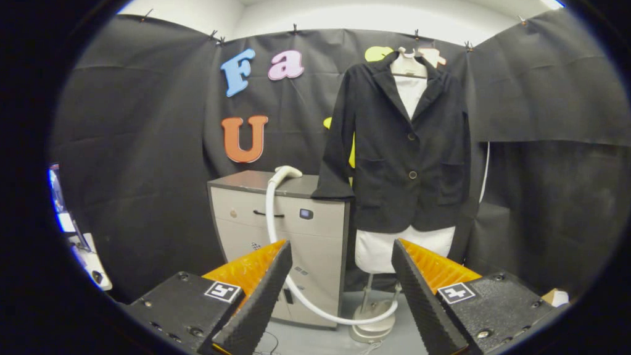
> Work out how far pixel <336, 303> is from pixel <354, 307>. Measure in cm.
36.2cm
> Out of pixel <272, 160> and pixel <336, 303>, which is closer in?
pixel <336, 303>
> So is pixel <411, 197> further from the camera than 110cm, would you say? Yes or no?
no
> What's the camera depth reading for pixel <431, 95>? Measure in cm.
49.0cm
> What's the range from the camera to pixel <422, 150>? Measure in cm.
51.9cm
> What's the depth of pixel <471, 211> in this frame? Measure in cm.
90.9cm
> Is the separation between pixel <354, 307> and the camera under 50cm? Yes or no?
no
